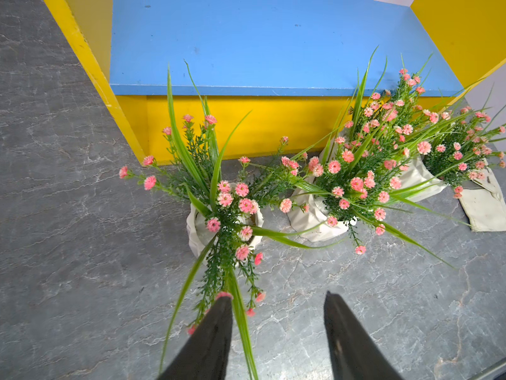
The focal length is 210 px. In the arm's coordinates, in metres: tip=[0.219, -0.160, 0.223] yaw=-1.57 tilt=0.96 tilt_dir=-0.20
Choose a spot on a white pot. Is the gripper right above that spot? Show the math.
White pot: at (199, 235)
Where the gripper would land: (242, 304)
Error right in the image ≈ -0.046 m
Error up in the image ≈ 0.060 m
Image right, in the arm's axes = (cos(yaw), sin(yaw)) = (cos(-1.57), sin(-1.57)) = (0.001, -1.000)
Image up, in the arm's axes = (-sin(yaw), cos(yaw)) = (1.000, 0.001)
Move = error right × image right + error up × image up = -0.046 × (0.001, -1.000) + 0.060 × (1.000, 0.001) = (0.060, 0.046) m
Target = tip + move = (0.219, -0.160) + (0.060, 0.046) = (0.279, -0.114) m
Length of the move = √(0.060² + 0.046²) = 0.076 m
Lined up (within 0.02 m)? 0.076 ≥ 0.02, so no
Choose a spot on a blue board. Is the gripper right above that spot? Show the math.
Blue board: at (286, 48)
Where the gripper would land: (242, 304)
Error right in the image ≈ 0.030 m
Error up in the image ≈ 0.273 m
Image right, in the arm's axes = (cos(yaw), sin(yaw)) = (cos(-1.57), sin(-1.57)) = (0.001, -1.000)
Image up, in the arm's axes = (-sin(yaw), cos(yaw)) = (1.000, 0.001)
Move = error right × image right + error up × image up = 0.030 × (0.001, -1.000) + 0.273 × (1.000, 0.001) = (0.273, -0.030) m
Target = tip + move = (0.219, -0.160) + (0.273, -0.030) = (0.492, -0.190) m
Length of the move = √(0.273² + (-0.030)²) = 0.275 m
Lined up (within 0.02 m)? 0.275 ≥ 0.02, so no
